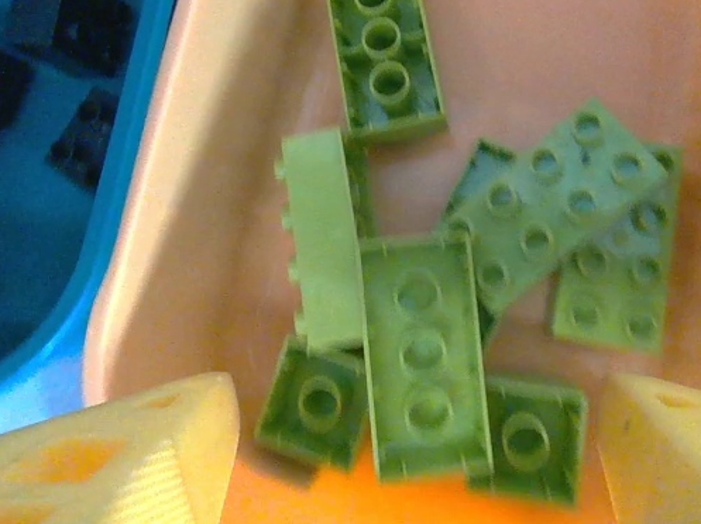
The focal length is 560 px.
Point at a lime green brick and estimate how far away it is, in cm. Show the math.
Pixel: (316, 407)
Endpoints: (300, 460), (337, 352)
Size in the image = sqrt((337 - 300)**2 + (460 - 352)**2) = 114 px
Actual size ~ 3.3 cm
Depth = focal length * actual size / size in the image = 560 * 3.3 / 114 = 16.2 cm
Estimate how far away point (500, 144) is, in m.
0.194
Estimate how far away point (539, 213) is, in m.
0.160
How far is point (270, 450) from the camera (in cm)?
16.7
